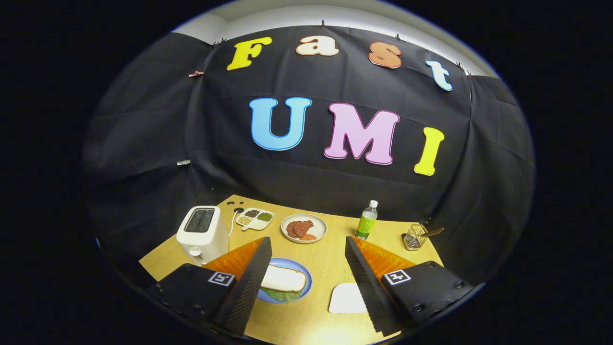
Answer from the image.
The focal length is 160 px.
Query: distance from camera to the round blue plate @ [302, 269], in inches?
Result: Roughly 16.6 in from the viewpoint.
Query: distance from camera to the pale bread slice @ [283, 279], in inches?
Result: Roughly 14.2 in from the viewpoint.
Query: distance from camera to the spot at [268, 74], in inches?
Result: Roughly 25.7 in from the viewpoint.
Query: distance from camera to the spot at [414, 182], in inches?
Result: Roughly 28.5 in from the viewpoint.
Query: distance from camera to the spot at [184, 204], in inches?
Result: Roughly 33.0 in from the viewpoint.
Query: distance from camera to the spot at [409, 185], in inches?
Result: Roughly 28.9 in from the viewpoint.
